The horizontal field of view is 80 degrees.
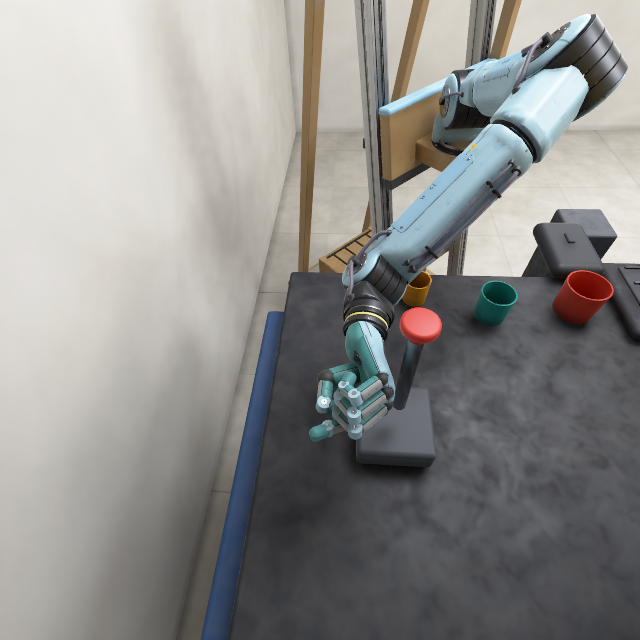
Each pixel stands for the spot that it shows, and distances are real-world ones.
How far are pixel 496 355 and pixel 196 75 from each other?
46.27 inches

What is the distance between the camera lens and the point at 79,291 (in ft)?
2.257

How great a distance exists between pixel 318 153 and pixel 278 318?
7.884 ft

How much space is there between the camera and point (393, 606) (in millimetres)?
491

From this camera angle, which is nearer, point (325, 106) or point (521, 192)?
point (521, 192)

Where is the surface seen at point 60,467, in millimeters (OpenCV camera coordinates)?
(-451, 257, 655)

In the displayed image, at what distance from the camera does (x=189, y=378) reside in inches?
46.37

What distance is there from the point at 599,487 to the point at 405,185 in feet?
7.659

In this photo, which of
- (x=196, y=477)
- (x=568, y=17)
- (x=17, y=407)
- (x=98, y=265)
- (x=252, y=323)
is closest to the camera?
(x=17, y=407)

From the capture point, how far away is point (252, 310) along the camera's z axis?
1914 mm

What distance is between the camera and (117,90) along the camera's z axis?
77.9 centimetres

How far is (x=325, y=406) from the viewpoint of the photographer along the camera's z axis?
447 millimetres

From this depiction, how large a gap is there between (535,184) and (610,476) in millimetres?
2469

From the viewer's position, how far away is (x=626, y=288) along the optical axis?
772mm

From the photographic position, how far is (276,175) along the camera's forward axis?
240.1 cm

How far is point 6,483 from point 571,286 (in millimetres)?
1049

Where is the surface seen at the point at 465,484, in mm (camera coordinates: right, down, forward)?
(224, 253, 580)

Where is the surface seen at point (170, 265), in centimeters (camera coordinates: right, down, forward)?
(-40.9, -14.9, 103.1)

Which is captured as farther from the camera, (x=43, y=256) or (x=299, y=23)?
(x=299, y=23)

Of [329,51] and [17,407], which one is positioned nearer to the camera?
[17,407]

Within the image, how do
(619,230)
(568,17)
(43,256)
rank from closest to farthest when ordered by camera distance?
(43,256) → (619,230) → (568,17)

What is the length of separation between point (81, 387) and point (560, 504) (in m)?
0.825

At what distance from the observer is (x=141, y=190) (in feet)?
2.883
